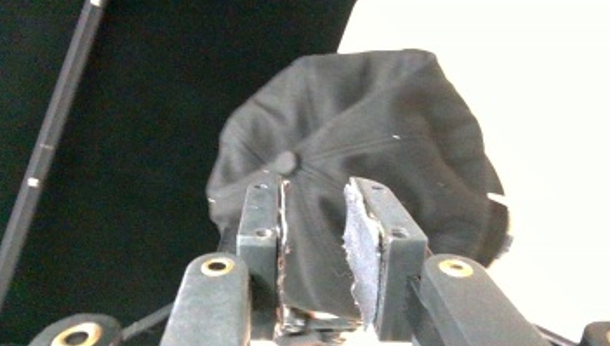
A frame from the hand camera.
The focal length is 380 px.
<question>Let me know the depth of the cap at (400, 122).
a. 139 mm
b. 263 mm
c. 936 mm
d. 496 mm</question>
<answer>b. 263 mm</answer>
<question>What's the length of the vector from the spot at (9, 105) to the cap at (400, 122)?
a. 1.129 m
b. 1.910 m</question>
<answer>a. 1.129 m</answer>
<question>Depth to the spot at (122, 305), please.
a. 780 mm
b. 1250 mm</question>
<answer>b. 1250 mm</answer>
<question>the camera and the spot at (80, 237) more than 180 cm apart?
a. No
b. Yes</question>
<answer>a. No</answer>
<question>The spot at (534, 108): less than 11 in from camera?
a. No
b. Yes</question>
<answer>a. No</answer>
